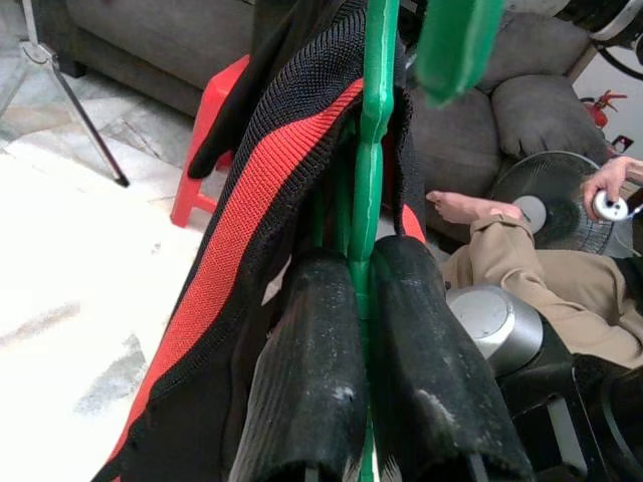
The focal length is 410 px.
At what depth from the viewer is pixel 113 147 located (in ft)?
4.222

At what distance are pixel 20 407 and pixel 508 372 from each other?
2.856 ft

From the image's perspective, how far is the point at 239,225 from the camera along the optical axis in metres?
0.094

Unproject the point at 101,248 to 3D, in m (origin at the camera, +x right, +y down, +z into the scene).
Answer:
(-0.571, 0.013, 1.033)

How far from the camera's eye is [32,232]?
3.265 feet

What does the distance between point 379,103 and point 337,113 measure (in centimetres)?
1.2

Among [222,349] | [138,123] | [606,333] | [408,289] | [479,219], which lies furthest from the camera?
[138,123]

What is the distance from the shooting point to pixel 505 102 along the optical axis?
1050 millimetres

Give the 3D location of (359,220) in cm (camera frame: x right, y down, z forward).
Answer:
(0.7, -0.5, 8.4)

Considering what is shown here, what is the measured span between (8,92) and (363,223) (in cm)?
138.2

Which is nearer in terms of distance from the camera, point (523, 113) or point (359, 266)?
point (359, 266)

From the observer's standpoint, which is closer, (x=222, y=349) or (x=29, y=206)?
(x=222, y=349)

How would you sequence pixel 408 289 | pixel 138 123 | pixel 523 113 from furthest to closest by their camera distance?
pixel 138 123, pixel 523 113, pixel 408 289

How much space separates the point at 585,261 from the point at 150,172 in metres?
1.181

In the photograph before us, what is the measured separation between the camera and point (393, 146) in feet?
0.298

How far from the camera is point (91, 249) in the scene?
1.021 meters

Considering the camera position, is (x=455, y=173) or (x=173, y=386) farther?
(x=455, y=173)

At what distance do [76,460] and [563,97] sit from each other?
132.7 centimetres

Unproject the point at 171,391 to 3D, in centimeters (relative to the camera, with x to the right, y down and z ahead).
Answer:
(-4.6, 4.4, 12.1)

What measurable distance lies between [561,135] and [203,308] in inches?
40.64

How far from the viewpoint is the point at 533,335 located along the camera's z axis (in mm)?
317

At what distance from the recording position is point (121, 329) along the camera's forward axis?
92.1cm

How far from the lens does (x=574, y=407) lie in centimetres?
23.4
